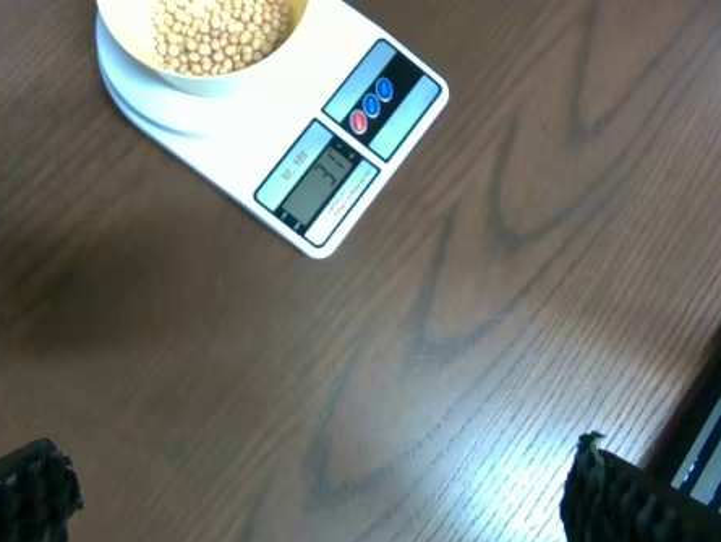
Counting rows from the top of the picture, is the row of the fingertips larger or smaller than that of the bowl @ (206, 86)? larger
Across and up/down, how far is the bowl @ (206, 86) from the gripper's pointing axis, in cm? left: 6.6 centimeters and up: 4.6 centimeters
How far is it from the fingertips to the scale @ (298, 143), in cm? 28.0 centimeters
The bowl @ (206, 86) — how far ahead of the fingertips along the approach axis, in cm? 24.4 centimeters
